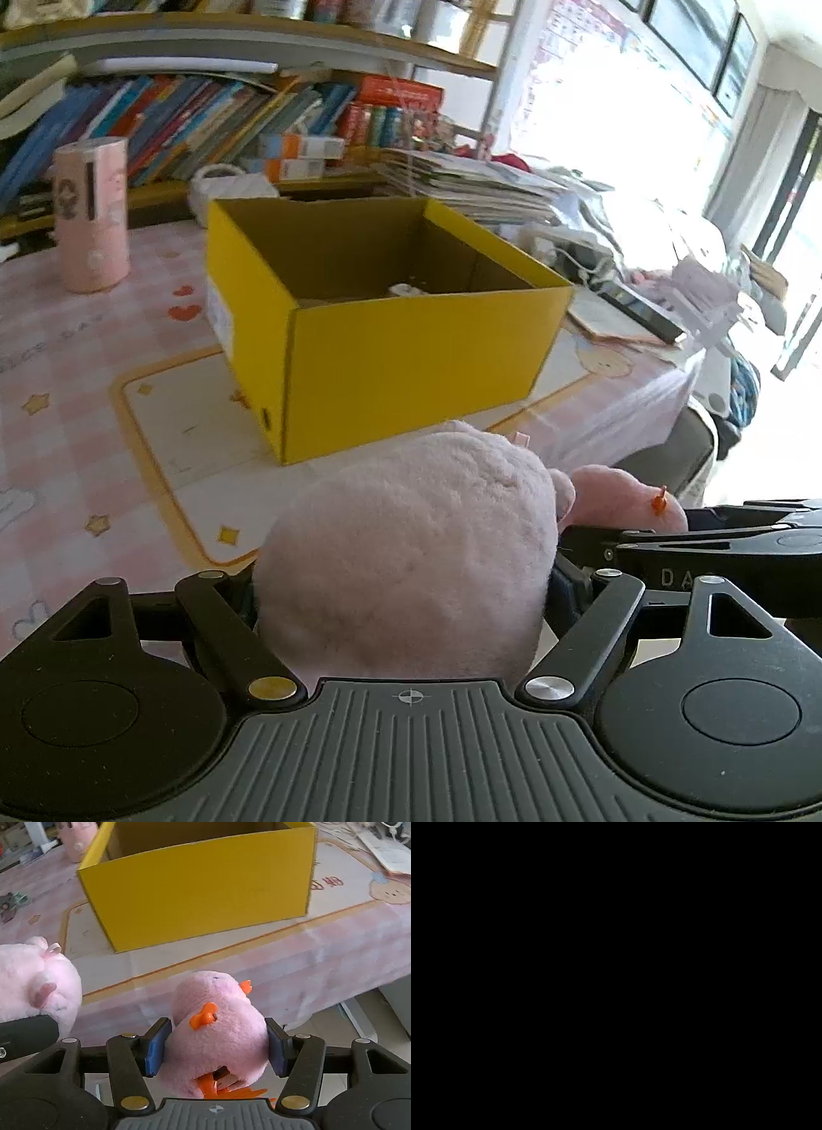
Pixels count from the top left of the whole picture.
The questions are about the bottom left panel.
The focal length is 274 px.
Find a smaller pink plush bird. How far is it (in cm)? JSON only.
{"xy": [217, 1030], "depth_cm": 10.6}
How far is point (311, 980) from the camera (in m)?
0.336
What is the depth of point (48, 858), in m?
0.571
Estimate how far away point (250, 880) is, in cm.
27.1
